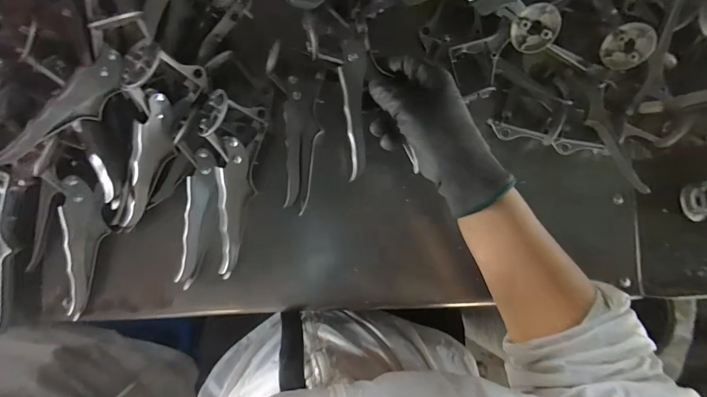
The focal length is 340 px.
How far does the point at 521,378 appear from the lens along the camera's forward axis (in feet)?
0.978

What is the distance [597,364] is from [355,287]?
0.258m

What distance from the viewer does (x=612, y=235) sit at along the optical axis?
0.395m

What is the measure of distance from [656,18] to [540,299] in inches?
13.59

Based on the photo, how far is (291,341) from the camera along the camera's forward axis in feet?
1.066

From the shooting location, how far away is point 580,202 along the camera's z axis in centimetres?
41.0

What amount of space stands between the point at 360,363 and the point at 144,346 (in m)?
0.852

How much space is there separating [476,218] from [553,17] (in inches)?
8.24

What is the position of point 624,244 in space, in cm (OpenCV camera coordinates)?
(31.5, 5.3, 39.0)

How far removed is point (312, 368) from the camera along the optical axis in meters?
0.290

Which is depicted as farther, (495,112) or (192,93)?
(495,112)

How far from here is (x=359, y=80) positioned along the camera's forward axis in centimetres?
30.9

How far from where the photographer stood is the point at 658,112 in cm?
38.5

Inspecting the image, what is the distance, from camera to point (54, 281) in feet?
1.128

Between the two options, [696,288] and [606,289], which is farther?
[696,288]

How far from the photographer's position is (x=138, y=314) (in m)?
0.339

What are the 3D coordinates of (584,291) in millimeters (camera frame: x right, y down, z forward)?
(181, 73, 264)

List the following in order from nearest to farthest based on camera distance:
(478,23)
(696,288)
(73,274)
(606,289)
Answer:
(606,289), (73,274), (478,23), (696,288)

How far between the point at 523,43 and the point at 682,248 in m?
0.313

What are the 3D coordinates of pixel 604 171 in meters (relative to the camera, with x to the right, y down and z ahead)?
(0.293, -0.031, 0.392)

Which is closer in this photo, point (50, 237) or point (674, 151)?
point (50, 237)

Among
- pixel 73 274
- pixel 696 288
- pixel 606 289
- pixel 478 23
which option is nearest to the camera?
pixel 606 289

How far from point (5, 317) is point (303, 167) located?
0.321m
